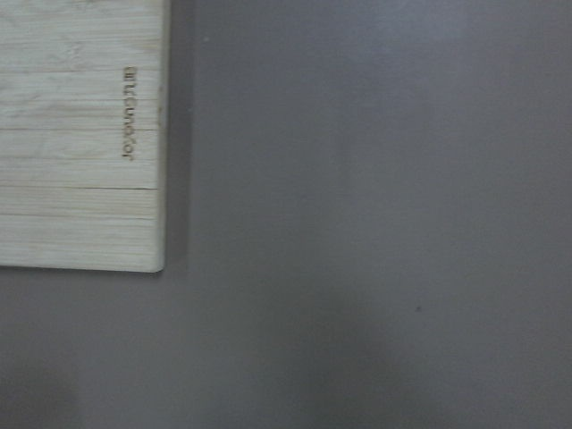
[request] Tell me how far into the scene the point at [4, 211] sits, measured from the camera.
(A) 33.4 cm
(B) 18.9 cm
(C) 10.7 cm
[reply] (A)
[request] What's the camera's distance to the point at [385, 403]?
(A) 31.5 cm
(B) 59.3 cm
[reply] (A)
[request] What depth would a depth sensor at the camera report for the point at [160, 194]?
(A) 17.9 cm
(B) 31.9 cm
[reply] (B)
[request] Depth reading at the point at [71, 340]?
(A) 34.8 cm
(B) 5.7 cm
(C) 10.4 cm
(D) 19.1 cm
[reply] (A)
